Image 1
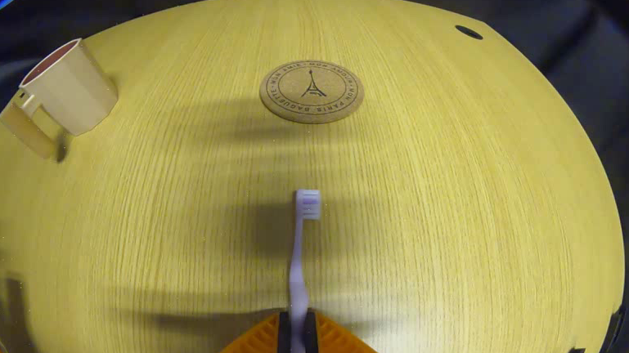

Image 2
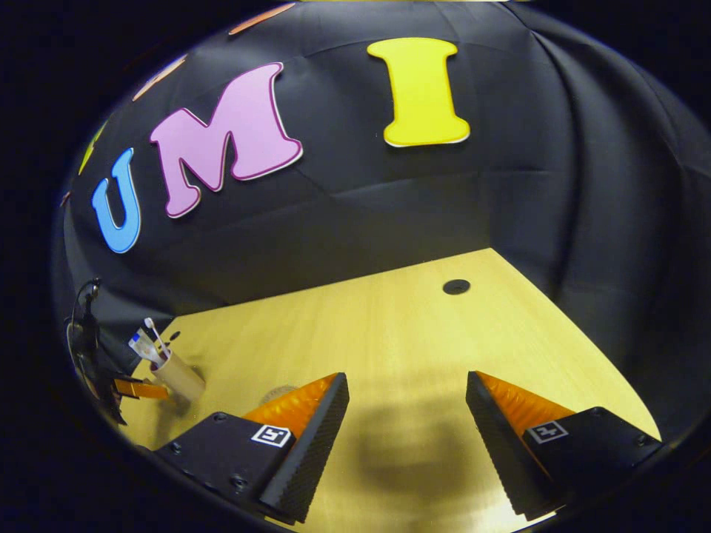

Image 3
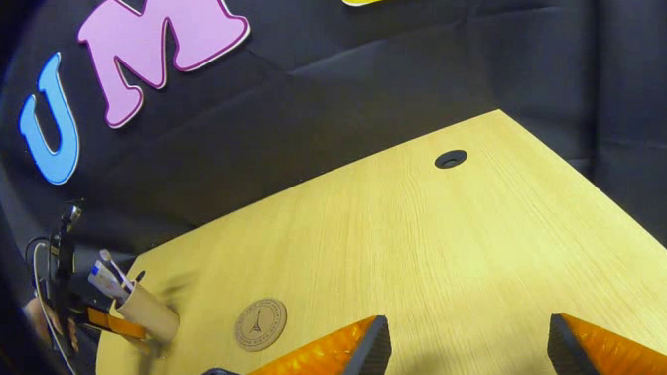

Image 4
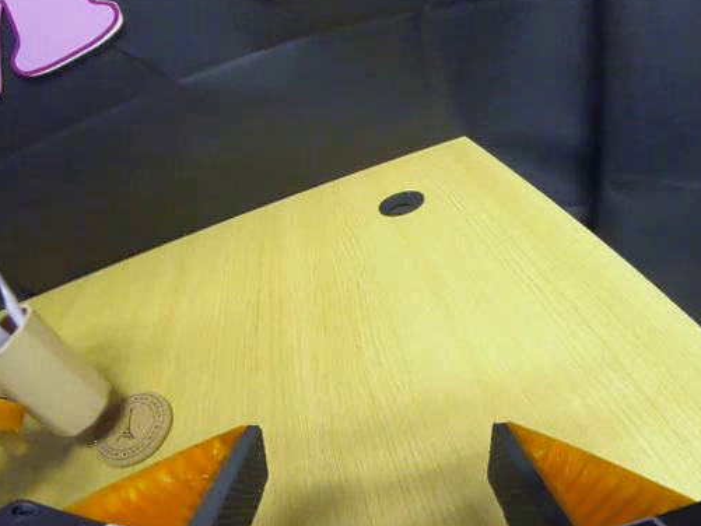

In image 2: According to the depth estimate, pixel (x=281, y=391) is 291 mm from the camera.
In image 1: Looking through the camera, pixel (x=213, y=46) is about 266 mm away.
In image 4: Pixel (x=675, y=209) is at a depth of 459 mm.
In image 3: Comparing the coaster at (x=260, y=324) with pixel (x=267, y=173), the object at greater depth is pixel (x=267, y=173).
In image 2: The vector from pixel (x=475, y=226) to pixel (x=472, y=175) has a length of 137 mm.
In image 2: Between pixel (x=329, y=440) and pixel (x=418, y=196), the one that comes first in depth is pixel (x=329, y=440).
